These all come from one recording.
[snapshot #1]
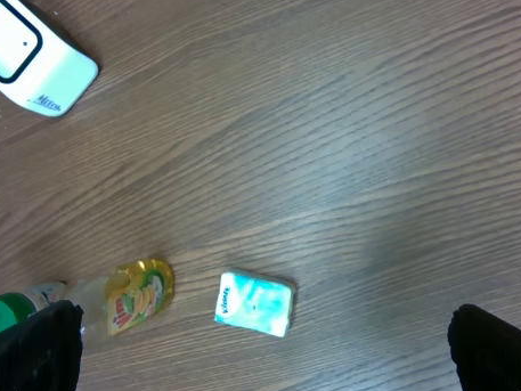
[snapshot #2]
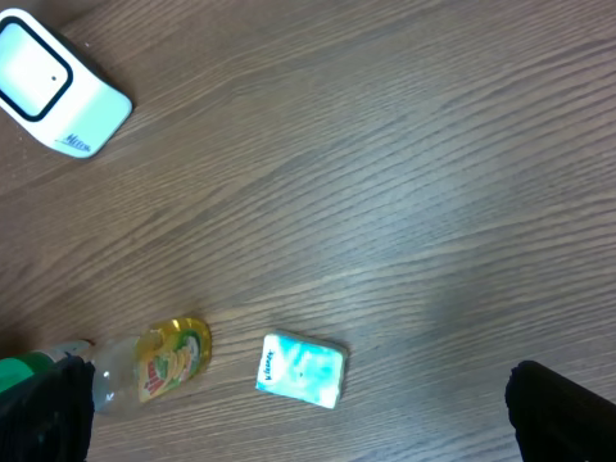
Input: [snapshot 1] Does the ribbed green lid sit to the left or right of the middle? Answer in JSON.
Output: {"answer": "left"}
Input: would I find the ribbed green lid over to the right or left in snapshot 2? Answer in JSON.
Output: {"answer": "left"}
